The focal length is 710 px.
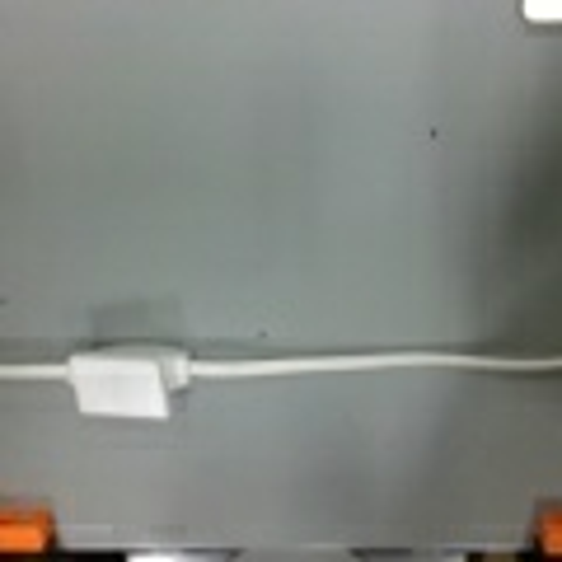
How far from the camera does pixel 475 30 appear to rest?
292 millimetres

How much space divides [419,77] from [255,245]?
102mm

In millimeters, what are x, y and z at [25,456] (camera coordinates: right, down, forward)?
(-145, 80, 375)

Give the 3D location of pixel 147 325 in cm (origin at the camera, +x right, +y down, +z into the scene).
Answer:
(-7.6, 1.1, 34.3)

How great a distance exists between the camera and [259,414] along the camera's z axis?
36.4 cm

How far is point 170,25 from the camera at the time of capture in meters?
0.29

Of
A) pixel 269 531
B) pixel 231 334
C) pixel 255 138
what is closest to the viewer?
pixel 255 138

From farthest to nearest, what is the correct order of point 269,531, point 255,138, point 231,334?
point 269,531 > point 231,334 > point 255,138

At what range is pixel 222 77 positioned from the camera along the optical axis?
29.9 centimetres

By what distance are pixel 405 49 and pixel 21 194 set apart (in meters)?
0.18

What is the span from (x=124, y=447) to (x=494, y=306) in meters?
0.20

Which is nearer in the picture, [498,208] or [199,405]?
[498,208]

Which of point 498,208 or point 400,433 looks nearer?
point 498,208

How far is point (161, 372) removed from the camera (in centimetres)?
32.8

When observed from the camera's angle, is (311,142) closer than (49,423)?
Yes

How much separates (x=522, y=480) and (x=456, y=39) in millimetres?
224

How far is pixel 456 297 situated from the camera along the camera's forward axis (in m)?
0.34

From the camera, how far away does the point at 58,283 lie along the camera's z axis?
335mm

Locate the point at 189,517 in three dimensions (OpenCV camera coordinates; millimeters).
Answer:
(-62, 117, 389)

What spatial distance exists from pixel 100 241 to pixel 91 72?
0.07 metres

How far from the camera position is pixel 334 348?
1.142ft

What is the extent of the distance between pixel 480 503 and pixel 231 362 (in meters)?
0.16

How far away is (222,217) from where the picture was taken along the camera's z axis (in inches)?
12.70
